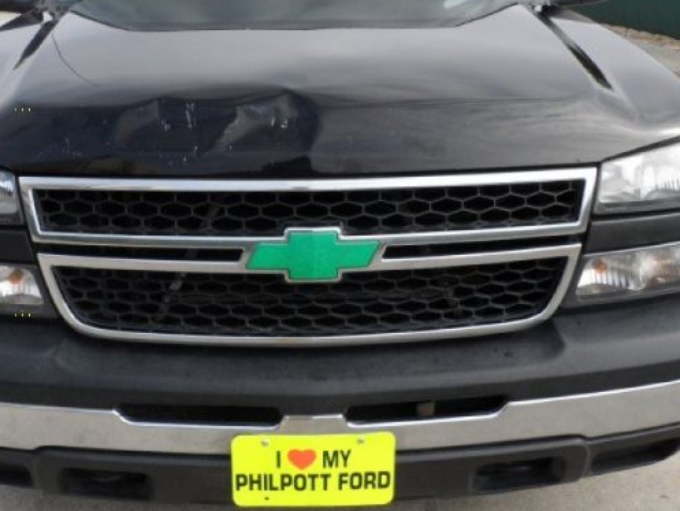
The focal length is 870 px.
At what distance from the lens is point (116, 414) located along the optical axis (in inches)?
72.7

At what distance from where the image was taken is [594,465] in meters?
2.07

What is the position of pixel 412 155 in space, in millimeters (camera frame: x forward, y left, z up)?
(1840, -151, 210)

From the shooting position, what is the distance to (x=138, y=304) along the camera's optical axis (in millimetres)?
1921

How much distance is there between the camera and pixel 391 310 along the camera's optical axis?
194cm

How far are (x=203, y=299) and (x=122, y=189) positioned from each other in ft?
0.98

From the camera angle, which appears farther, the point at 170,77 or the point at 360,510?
the point at 360,510

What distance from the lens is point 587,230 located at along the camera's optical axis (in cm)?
197

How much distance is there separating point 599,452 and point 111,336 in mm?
1132

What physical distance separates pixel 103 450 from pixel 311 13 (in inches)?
53.9

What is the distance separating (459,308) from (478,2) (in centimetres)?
126

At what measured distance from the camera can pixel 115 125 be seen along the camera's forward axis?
6.09 ft

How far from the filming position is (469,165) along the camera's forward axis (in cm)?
185

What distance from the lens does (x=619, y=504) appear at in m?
2.64

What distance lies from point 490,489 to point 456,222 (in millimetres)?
619

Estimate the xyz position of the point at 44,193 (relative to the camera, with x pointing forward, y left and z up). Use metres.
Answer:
(1.86, 0.64, 0.13)

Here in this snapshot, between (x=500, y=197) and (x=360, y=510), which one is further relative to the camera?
(x=360, y=510)

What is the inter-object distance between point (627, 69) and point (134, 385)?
4.77ft

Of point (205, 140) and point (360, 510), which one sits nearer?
point (205, 140)

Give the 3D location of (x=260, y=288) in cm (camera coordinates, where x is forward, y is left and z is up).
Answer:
(190, 17, -7)

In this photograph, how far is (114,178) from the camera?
181 centimetres
